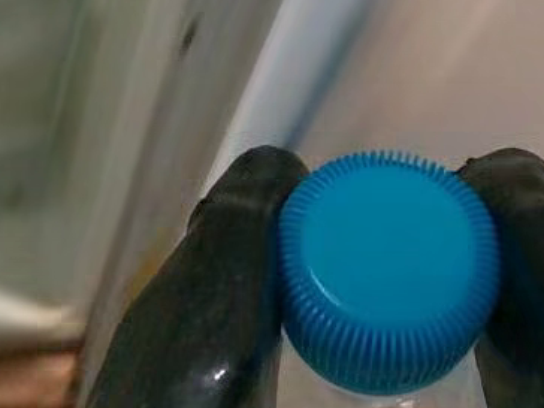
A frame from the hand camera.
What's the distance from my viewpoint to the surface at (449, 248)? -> About 2.9 inches from the camera.
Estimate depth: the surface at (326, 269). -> That's 2.9 inches.
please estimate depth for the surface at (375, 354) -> Approximately 2.7 inches.
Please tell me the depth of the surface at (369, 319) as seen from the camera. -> Roughly 2.7 inches from the viewpoint.
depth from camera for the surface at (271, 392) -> The camera is 2.8 inches from the surface at (271, 392).
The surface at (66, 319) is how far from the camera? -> Maybe 15.3 inches.
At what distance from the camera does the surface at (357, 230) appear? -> 2.9 inches.
